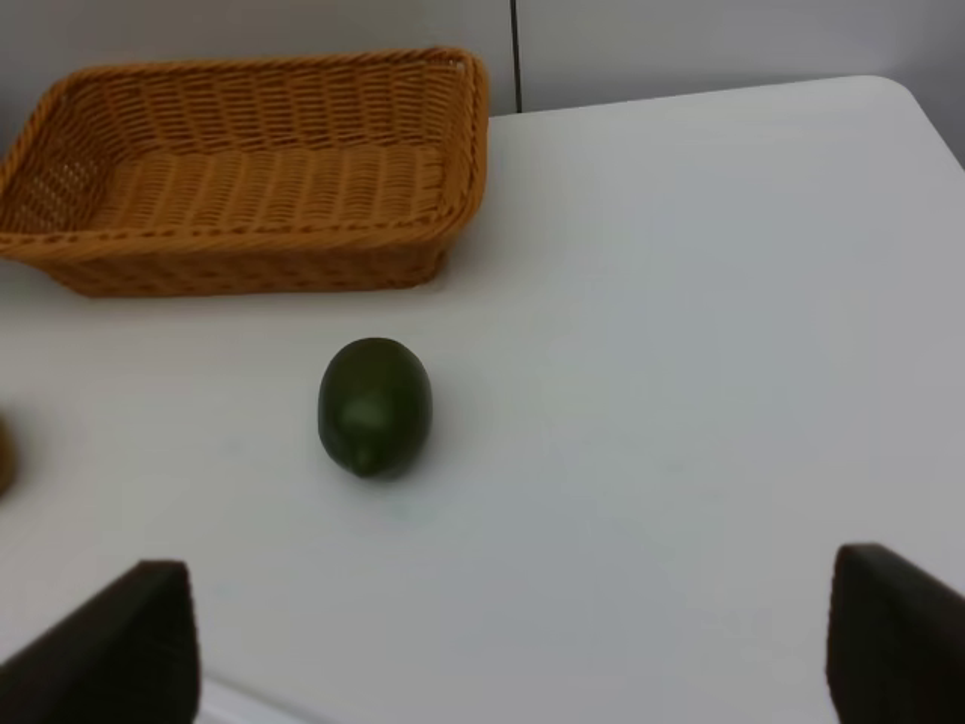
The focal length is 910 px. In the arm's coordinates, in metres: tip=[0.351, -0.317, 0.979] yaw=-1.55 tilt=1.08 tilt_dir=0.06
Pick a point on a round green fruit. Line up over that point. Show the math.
Round green fruit: at (374, 404)
Spot straight below the gripper: below the picture
Offset right in the picture ≈ -0.067 m
Offset up in the picture ≈ 0.199 m
Picture right, in the arm's axes = (cos(yaw), sin(yaw)) = (cos(-1.55), sin(-1.55)) = (0.021, -1.000)
Picture up, in the arm's axes = (-sin(yaw), cos(yaw)) = (1.000, 0.021)
Move = offset right * picture right + offset up * picture up = -0.067 * (0.021, -1.000) + 0.199 * (1.000, 0.021) = (0.198, 0.071) m
New position = tip + move = (0.351, -0.317) + (0.198, 0.071) = (0.549, -0.246) m
Length of the move = sqrt(0.198^2 + 0.071^2) = 0.210 m
Lined up before moving (within 0.02 m)? 0.210 >= 0.02, so no
